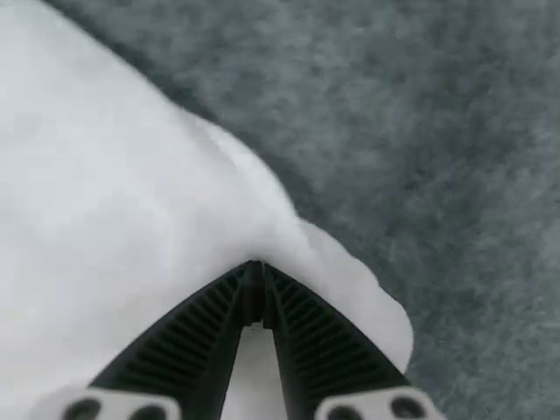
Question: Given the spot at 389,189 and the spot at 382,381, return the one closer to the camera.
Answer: The spot at 382,381

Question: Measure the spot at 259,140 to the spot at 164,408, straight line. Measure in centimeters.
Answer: 7.4 centimeters

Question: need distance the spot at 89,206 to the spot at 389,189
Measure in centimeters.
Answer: 9.1 centimeters

